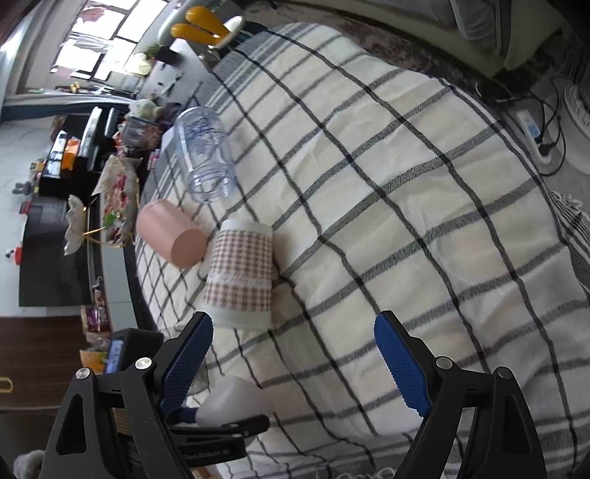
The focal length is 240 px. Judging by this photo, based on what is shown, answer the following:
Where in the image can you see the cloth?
(406, 185)

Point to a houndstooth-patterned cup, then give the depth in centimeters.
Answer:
[241, 275], 18.9 centimeters

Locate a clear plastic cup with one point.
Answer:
(204,154)

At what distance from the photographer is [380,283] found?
0.172m

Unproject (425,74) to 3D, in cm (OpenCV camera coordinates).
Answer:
(11.8, -15.2, 15.4)

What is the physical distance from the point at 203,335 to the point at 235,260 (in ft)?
0.329

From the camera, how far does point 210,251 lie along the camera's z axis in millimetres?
291

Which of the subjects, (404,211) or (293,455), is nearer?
(404,211)

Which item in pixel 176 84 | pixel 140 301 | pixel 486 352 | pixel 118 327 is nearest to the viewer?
pixel 486 352

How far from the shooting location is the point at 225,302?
18.0 cm

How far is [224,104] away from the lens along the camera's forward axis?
306 mm

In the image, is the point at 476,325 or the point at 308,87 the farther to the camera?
the point at 308,87

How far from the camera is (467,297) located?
0.433 feet

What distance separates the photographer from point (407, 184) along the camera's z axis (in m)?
0.163

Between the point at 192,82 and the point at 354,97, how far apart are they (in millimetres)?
658

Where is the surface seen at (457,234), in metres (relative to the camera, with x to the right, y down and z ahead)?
(0.115, -0.005, 0.141)

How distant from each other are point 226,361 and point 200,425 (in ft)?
0.347

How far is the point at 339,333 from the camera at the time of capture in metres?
0.187

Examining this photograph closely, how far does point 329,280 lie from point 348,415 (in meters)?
0.131

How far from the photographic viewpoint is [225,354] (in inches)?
10.52

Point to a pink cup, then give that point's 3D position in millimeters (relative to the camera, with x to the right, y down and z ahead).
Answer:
[171,232], at (-149, -10, 261)
